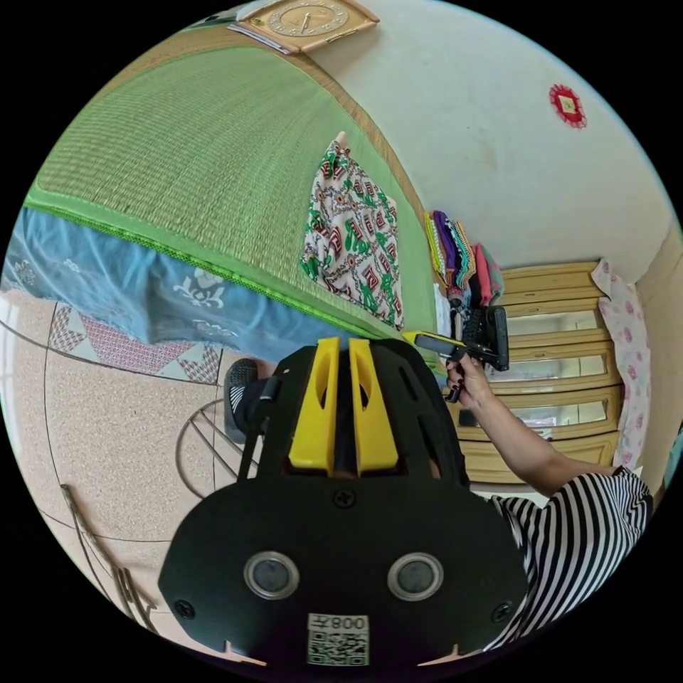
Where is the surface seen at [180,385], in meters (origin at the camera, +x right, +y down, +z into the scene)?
(-0.549, 0.126, 0.523)

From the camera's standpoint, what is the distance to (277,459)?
0.061 meters

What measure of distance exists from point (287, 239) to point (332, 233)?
76 millimetres

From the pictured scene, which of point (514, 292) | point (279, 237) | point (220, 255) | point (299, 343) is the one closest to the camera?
point (220, 255)

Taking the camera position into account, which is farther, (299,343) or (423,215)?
(423,215)

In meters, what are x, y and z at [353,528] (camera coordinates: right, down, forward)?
(0.002, 0.048, 0.040)

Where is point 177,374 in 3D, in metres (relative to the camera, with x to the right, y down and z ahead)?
(-0.554, 0.088, 0.518)

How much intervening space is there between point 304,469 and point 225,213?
0.753ft

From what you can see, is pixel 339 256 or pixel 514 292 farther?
pixel 514 292

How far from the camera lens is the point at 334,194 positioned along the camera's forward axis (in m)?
0.290

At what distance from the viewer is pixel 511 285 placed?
1.341 metres

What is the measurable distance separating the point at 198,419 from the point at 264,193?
705 millimetres

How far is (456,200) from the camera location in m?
0.937

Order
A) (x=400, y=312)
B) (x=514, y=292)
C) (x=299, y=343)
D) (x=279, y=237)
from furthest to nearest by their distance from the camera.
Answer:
(x=514, y=292) > (x=400, y=312) > (x=299, y=343) > (x=279, y=237)

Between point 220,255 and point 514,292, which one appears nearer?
point 220,255

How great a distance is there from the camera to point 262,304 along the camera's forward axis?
20.8cm

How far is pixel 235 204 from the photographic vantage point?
0.535ft

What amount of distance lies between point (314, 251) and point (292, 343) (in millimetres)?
142

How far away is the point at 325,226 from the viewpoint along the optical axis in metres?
0.262

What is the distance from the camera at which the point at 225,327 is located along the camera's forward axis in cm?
27.4

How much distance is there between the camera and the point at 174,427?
1.599ft

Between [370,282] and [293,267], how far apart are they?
16.5 cm

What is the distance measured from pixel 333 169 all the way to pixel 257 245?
261 millimetres
